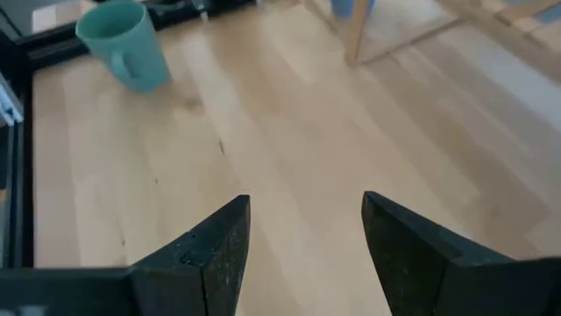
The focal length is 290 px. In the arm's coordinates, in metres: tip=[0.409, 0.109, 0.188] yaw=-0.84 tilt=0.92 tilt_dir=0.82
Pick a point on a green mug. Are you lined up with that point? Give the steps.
Green mug: at (124, 42)
Where the gripper would land if it went straight down: (315, 284)
Gap right in the image ≈ -0.213 m
Gap up in the image ≈ 0.261 m
Image right, in the arm's axes = (cos(yaw), sin(yaw)) = (cos(-0.84), sin(-0.84)) = (0.667, -0.745)
Image up, in the arm's axes = (-sin(yaw), cos(yaw)) = (0.745, 0.667)
Move = gap right * image right + gap up * image up = -0.213 * (0.667, -0.745) + 0.261 * (0.745, 0.667) = (0.052, 0.333) m
Goal = tip + move = (0.409, 0.109) + (0.052, 0.333) = (0.461, 0.442) m
Length of the move = sqrt(0.052^2 + 0.333^2) = 0.337 m
Lined up (within 0.02 m)? 0.337 >= 0.02, so no
